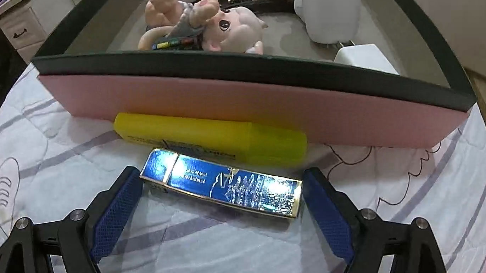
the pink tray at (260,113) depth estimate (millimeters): 100
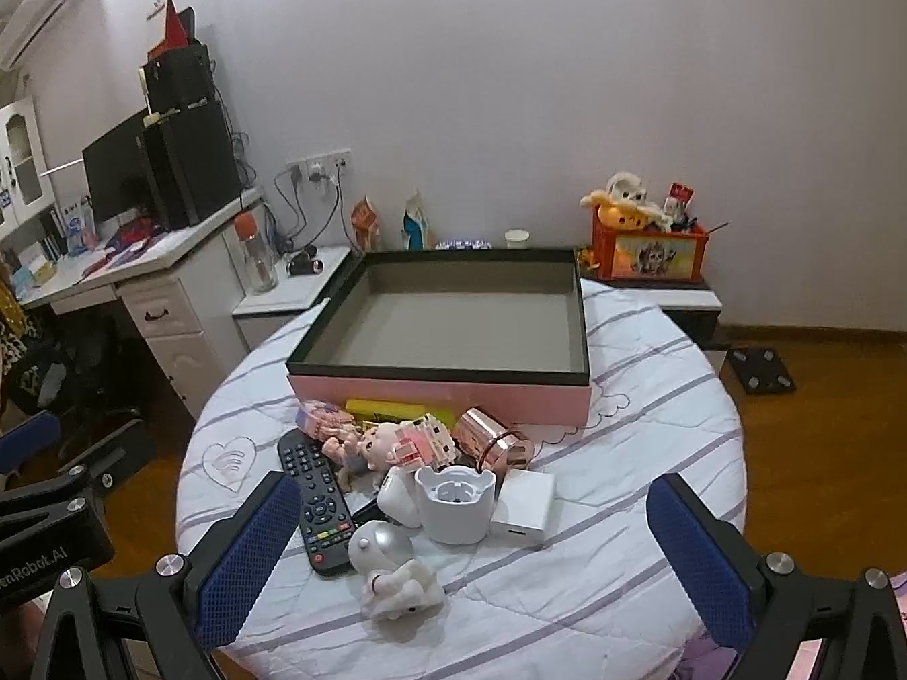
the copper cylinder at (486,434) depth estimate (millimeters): 314
